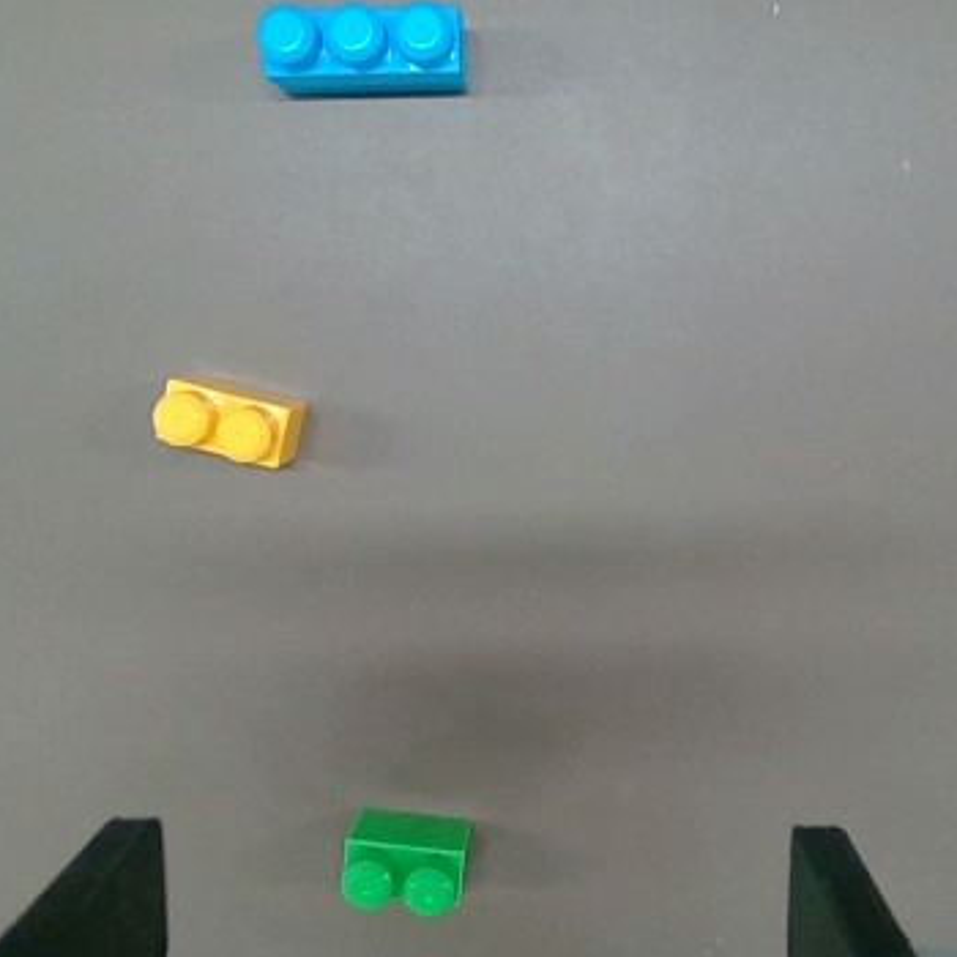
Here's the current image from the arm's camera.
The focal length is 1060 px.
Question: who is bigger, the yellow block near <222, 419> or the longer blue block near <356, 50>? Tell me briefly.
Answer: The longer blue block, by longest dimension.

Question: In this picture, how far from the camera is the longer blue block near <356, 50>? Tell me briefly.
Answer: Close to 0.489 m.

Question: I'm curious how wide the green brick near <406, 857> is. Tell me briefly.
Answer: Best guess: 0.062 m.

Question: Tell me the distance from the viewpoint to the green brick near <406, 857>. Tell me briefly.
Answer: Depth: 0.547 m.

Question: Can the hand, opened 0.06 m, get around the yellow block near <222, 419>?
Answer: Yes

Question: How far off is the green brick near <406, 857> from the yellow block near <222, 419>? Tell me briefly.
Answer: Just about 0.243 m.

